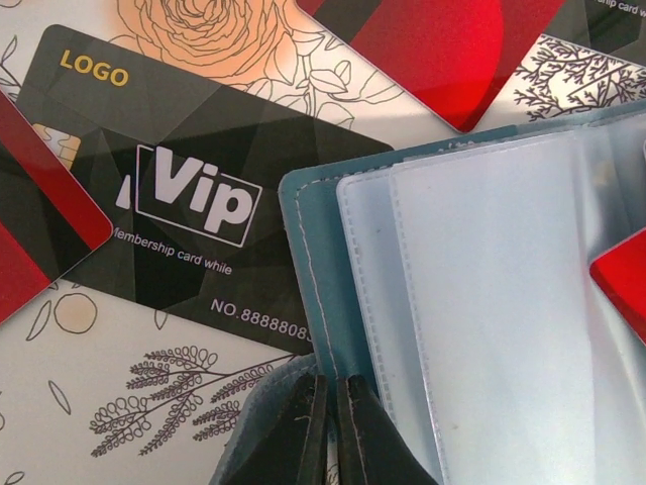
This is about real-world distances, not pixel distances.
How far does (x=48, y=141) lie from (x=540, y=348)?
0.397ft

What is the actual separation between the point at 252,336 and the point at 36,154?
2.48 inches

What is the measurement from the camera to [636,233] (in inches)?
3.82

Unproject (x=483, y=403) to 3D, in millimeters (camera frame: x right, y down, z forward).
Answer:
(36, 36, 98)

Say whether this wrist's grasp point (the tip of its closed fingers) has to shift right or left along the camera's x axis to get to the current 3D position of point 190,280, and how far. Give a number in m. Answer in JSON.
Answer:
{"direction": "left", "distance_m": 0.033}

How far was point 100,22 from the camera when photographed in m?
0.099

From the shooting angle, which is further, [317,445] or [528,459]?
[528,459]

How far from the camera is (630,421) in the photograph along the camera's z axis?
0.103m

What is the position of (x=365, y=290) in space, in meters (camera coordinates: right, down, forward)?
(0.009, 0.011, 0.096)

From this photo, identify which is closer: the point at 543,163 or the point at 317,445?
the point at 317,445

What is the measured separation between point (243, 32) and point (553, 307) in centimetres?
9.7

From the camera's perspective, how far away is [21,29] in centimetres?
9.8

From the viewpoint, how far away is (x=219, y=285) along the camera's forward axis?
100 millimetres

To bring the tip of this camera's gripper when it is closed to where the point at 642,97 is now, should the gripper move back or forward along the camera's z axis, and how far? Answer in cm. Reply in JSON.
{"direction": "forward", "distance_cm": 1.8}

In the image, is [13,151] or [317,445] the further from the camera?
[13,151]

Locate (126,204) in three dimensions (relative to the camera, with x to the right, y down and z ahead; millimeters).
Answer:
(-44, -9, 99)

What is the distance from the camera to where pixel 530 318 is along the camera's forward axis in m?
0.099

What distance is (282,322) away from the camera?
0.332 feet

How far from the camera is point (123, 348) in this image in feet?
0.321

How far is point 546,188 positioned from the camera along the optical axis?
100 mm

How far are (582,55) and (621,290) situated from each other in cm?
6.1

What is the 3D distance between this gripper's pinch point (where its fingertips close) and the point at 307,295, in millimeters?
23

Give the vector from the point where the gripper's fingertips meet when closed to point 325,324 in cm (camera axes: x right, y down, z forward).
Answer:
(-0.2, -1.6, 0.2)

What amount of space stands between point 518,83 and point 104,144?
0.332 feet
